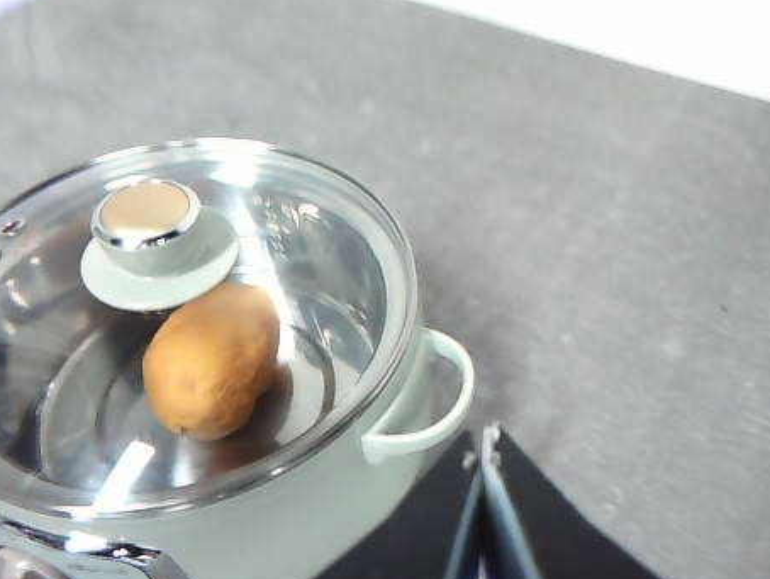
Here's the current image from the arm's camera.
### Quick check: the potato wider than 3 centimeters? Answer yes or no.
Yes.

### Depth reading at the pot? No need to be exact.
31 centimeters.

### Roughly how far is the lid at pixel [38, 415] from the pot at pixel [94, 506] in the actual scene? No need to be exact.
13 centimeters.

